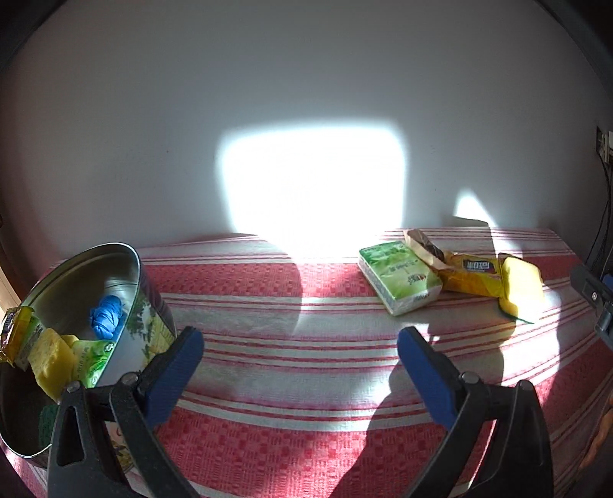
Measured from the camera, the spot at pixel <290, 413> is 12 cm away.
Of the yellow packet at <474, 273> and the spot at pixel <333, 379>, nearest the camera position is the spot at pixel <333, 379>.
From the lens, the green tissue pack at <397, 280> is about 17 cm away.
The distance between the lens and the round metal tin at <148, 290> is 15 cm.
The spot at pixel <347, 114> is at a depth of 21 cm.
In this image, the depth of the spot at pixel <364, 357> is roughly 15 cm.
In camera coordinates, the spot at pixel <410, 245> has a depth of 18 cm.
From the lens, the spot at pixel <351, 384> is about 14 cm away.
